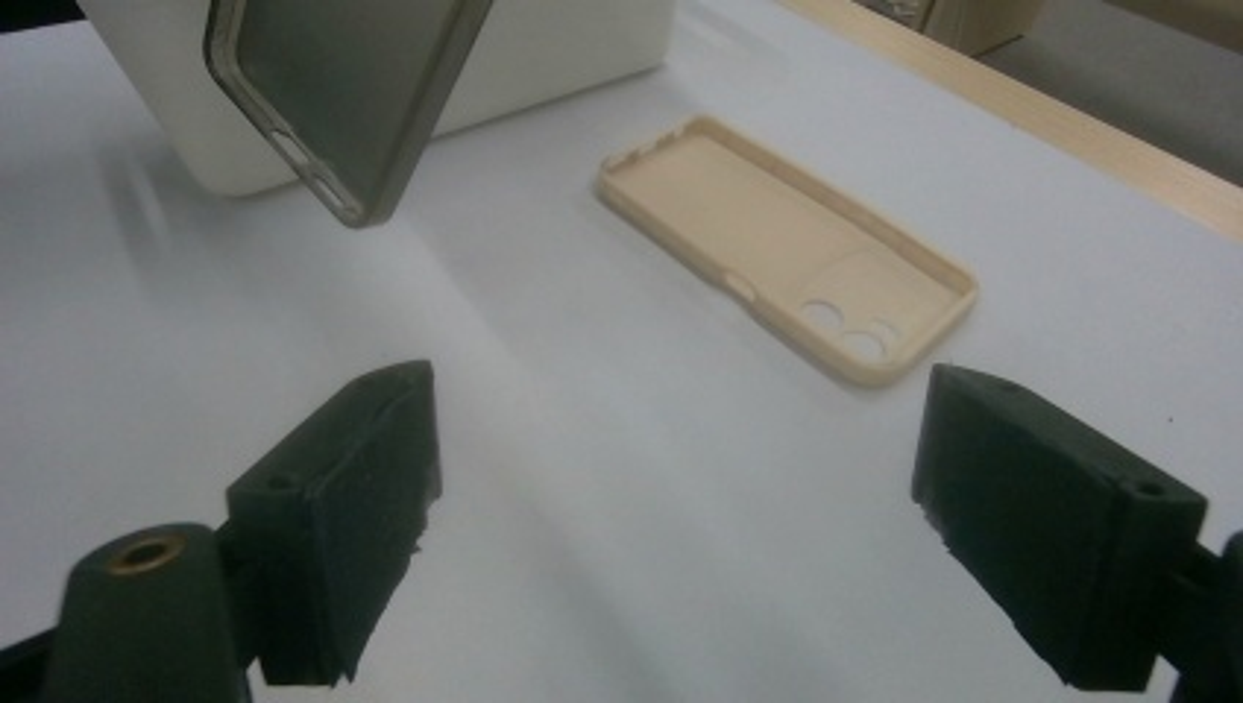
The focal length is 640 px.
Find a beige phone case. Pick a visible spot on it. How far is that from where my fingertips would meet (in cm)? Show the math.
Where the fingertips would meet: pixel (670, 389), depth ≈ 11.2 cm
Beige phone case: pixel (792, 241), depth ≈ 28.9 cm
Forward = object depth − fingertip depth = 28.9 − 11.2 = 17.7 cm
Right of the fingertips ≈ 7.0 cm
Down from the fingertips ≈ -5.7 cm
Distance = √(forward² + right² + down²) = √(17.7² + 7.0² + (-5.7)²) = 19.9 cm
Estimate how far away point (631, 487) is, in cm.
21.1
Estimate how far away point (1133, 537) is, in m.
0.061
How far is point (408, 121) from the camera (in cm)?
16.3
